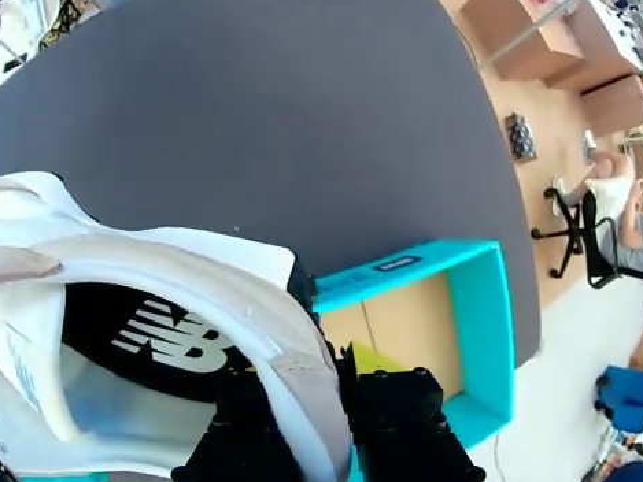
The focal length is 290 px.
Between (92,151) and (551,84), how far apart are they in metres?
2.542

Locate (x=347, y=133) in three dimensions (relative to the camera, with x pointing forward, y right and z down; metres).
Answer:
(0.414, 0.039, -0.161)

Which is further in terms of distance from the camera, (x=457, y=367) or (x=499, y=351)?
(x=457, y=367)

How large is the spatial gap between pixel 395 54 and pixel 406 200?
0.272m

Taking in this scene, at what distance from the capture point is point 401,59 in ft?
1.411

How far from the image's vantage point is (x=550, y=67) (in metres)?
1.195

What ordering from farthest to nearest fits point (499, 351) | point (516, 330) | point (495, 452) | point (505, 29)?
1. point (495, 452)
2. point (505, 29)
3. point (516, 330)
4. point (499, 351)

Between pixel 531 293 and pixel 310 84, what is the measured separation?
58.0cm

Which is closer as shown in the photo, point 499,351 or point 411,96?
point 499,351

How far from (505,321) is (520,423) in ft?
6.837

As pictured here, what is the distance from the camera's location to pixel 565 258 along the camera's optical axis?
4.338ft

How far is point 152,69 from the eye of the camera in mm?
361

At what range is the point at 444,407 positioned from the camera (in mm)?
423

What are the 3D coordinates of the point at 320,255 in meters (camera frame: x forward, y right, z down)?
(0.407, -0.002, 0.020)

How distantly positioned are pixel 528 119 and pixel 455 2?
0.953 metres

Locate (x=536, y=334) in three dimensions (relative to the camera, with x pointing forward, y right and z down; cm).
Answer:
(48.7, 47.2, 21.3)

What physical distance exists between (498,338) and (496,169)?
31.5 cm

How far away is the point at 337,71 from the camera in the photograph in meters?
0.411

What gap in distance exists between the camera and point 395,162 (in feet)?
1.398

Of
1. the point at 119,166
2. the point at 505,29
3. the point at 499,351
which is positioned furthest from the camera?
the point at 505,29

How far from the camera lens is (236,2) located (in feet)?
1.248

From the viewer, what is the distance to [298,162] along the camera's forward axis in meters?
0.402

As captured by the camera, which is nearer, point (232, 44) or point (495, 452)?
point (232, 44)
